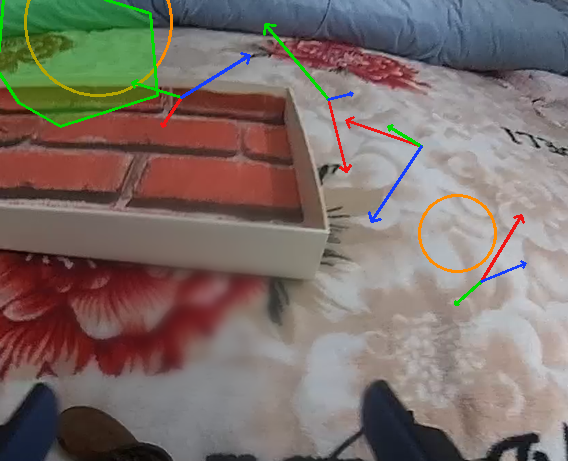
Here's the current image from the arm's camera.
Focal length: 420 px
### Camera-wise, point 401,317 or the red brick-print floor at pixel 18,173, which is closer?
Point 401,317

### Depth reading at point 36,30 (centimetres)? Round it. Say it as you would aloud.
Sixty-seven centimetres

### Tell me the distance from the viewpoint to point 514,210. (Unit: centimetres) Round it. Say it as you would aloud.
Thirty-four centimetres

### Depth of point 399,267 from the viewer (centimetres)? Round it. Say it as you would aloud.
Twenty-six centimetres

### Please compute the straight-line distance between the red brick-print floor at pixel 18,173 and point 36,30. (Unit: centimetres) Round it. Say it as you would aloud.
Sixty-one centimetres

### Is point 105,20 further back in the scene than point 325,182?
Yes

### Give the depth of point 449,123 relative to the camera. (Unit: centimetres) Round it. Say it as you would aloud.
Forty-eight centimetres

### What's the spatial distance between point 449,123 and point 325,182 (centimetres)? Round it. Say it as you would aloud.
Twenty-five centimetres

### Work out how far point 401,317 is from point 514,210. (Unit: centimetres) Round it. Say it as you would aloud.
Nineteen centimetres

